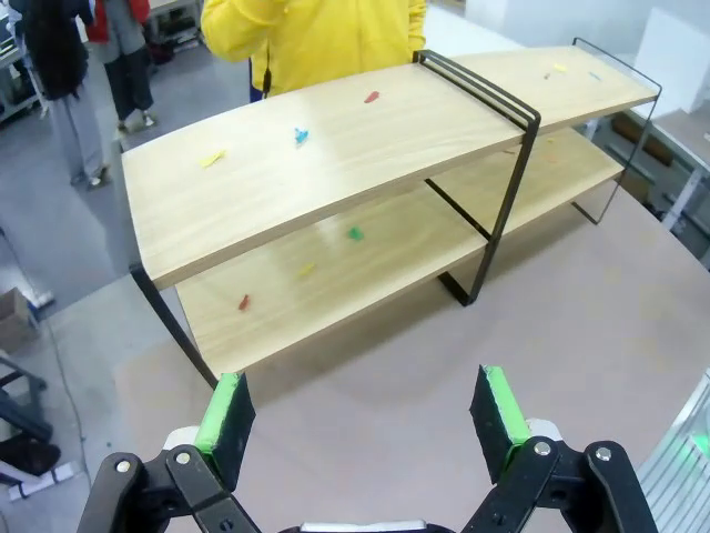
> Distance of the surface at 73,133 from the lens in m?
2.038 m
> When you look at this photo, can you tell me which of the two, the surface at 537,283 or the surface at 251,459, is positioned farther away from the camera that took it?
the surface at 537,283
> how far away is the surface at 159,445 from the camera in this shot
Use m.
0.506 m
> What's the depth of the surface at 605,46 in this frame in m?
1.956 m
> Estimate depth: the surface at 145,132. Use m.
2.587 m
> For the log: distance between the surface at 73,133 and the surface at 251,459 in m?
2.550 m
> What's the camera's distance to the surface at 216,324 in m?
0.453 m
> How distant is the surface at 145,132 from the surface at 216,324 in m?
2.777 m
